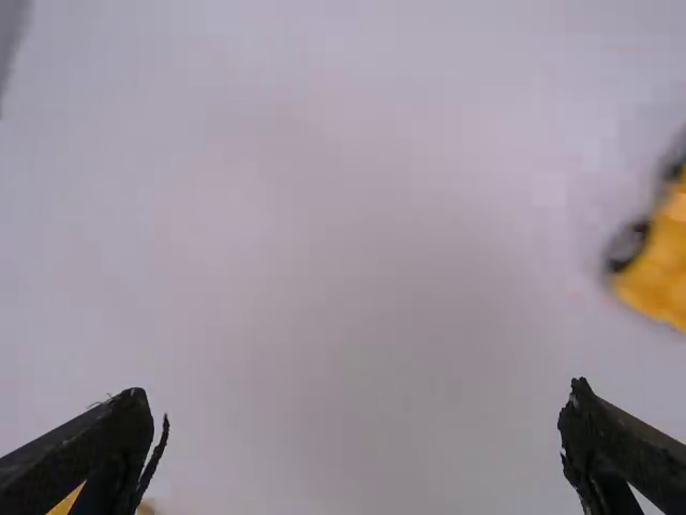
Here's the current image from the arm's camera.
how far forward along the gripper's pointing direction is the black wheel at (627,244) relative to the finger tips
Measure in cm. 12.2 centimetres.
Looking at the image, how far left or right of the fingertips is the black wheel at (627,244)? Measure in cm. Right by 13.8 centimetres.
